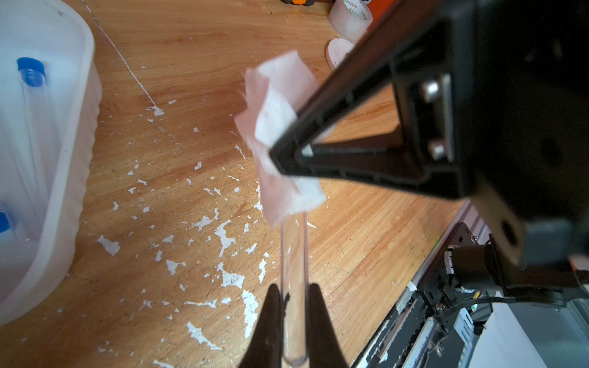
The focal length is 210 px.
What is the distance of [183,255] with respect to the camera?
201 millimetres

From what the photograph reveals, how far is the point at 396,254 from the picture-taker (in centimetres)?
31.9

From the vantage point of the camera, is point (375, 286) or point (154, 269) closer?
point (154, 269)

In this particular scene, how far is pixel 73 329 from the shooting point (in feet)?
0.507

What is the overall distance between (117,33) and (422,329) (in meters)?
0.542

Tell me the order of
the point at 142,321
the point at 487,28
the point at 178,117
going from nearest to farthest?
the point at 487,28
the point at 142,321
the point at 178,117

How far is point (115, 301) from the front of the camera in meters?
0.169

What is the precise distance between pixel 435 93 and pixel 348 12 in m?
0.517

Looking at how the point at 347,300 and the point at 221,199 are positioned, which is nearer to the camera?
the point at 221,199

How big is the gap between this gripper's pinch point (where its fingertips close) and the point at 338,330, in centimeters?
19.0

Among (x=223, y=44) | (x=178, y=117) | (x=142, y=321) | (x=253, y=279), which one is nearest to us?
(x=142, y=321)

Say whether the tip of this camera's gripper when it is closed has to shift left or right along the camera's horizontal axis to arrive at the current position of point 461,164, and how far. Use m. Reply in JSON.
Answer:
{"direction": "right", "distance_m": 0.057}

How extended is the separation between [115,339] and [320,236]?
0.691 ft

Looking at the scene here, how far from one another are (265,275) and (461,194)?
202 mm

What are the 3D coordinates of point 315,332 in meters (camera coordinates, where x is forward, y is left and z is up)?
(0.068, -0.006, -0.047)

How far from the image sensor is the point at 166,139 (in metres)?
0.233

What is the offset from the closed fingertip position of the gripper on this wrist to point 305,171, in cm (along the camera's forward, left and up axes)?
(0.6, -0.3, 5.3)

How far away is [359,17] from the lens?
1.538 ft

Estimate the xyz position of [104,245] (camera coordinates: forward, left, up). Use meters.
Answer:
(0.179, 0.168, -0.055)

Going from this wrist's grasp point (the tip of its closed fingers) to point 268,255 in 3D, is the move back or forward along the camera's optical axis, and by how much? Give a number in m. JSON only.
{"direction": "forward", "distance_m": 0.140}

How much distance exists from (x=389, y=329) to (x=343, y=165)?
0.904 ft

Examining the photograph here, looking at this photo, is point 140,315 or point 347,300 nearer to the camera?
point 140,315

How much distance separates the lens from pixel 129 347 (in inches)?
6.45

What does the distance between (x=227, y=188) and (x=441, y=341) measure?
1.177 ft

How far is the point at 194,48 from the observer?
0.294 m

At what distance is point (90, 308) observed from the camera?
162 millimetres

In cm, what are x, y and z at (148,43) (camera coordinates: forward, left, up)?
(26.5, 19.3, 16.2)
